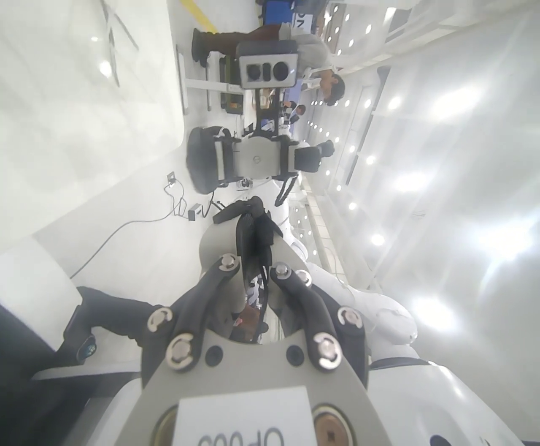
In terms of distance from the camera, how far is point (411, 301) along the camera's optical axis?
3894 millimetres

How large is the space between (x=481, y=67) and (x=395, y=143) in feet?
5.302

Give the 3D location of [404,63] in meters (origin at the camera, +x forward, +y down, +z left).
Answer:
(4.386, -3.680, -3.371)

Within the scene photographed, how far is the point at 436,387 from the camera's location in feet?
0.987

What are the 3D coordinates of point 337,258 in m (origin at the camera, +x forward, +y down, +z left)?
(5.842, 1.136, -2.410)

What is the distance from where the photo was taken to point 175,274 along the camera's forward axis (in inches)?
79.97

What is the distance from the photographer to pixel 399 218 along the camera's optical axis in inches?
168.80

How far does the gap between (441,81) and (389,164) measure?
5.468 ft

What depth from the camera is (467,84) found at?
3262 millimetres

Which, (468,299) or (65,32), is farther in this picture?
(468,299)

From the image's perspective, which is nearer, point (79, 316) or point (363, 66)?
point (79, 316)

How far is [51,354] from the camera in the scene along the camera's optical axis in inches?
19.54

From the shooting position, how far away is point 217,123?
269.9 centimetres

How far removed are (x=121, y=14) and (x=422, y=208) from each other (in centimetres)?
500.1

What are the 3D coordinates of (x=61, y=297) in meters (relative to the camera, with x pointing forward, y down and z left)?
(0.524, 0.210, 0.551)

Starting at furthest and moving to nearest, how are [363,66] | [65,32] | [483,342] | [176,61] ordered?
1. [363,66]
2. [483,342]
3. [176,61]
4. [65,32]

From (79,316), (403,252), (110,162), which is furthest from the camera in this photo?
(403,252)

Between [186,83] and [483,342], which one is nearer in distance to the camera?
[186,83]

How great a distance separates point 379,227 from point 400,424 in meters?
5.291

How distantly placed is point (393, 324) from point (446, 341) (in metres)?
4.563

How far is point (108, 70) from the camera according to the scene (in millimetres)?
242

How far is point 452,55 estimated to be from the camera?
3.510m

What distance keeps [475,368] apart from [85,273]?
513.2 centimetres
